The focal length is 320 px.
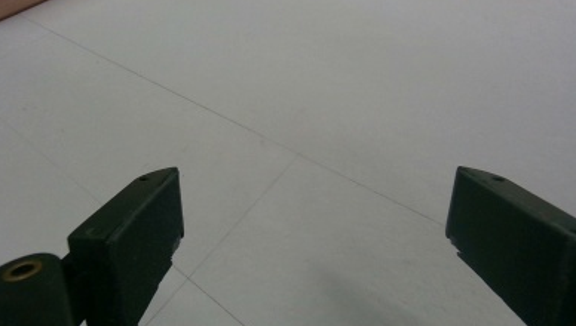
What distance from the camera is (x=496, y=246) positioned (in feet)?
0.263

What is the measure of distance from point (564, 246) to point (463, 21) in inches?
10.76

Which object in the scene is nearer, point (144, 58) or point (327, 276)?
point (327, 276)

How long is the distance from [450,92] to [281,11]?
0.179m

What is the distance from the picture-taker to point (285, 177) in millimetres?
189

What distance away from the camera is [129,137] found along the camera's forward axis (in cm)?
21.9

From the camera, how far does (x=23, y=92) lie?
0.851 ft

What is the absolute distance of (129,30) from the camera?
0.311m

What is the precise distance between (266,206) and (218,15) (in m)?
0.226

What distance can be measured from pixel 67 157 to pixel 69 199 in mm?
36

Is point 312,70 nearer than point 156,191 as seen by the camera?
No

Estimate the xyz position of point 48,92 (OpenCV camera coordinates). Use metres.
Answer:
(-0.194, -0.057, 0.257)

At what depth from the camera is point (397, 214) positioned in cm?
16.9

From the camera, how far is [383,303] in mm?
142

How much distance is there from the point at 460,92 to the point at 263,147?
0.141m

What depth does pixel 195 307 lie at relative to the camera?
147 mm

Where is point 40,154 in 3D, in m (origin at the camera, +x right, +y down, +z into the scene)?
(-0.168, -0.006, 0.215)

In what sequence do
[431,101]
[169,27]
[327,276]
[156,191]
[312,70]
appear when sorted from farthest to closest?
[169,27] → [312,70] → [431,101] → [327,276] → [156,191]

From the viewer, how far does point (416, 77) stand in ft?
0.773

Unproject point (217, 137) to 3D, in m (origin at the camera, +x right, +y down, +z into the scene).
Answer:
(-0.047, -0.017, 0.213)

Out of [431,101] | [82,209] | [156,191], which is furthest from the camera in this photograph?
[431,101]

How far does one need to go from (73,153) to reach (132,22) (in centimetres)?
17.1

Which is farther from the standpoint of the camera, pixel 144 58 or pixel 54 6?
pixel 54 6
